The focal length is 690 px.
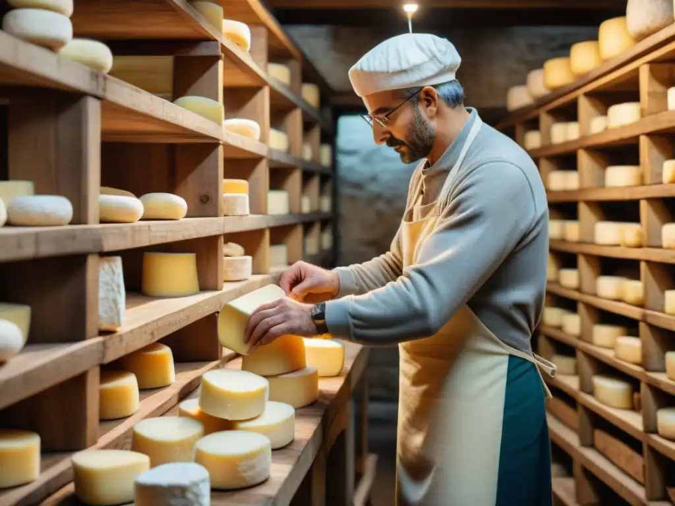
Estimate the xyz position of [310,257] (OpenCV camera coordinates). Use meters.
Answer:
(-0.18, 0.03, 4.45)

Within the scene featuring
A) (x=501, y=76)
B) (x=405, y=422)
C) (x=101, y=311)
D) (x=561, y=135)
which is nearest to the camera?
(x=101, y=311)

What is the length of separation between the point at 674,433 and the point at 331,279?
1684 millimetres

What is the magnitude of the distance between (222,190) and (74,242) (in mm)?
1083

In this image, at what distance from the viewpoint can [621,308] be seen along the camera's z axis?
326 cm

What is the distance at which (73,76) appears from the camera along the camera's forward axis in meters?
1.34

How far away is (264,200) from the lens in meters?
3.15

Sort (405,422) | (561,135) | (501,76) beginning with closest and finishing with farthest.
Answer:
(405,422)
(561,135)
(501,76)

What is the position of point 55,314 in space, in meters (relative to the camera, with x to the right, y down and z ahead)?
(-0.59, 0.13, 1.45)

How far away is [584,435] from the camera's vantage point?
3.75m

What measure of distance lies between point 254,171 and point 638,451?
234cm

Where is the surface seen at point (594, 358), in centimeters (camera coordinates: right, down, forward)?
(139, 57, 375)

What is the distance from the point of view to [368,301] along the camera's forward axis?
172cm

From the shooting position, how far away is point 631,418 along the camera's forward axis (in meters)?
3.25

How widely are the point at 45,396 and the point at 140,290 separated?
0.89 m

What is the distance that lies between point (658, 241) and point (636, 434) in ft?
2.87

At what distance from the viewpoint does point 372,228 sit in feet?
18.7

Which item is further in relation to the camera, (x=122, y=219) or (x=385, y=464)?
(x=385, y=464)

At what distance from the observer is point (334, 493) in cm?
276

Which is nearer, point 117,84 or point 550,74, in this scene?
point 117,84

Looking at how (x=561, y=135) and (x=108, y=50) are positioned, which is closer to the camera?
(x=108, y=50)

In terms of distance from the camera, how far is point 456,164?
6.50ft

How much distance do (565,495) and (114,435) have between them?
2962 mm
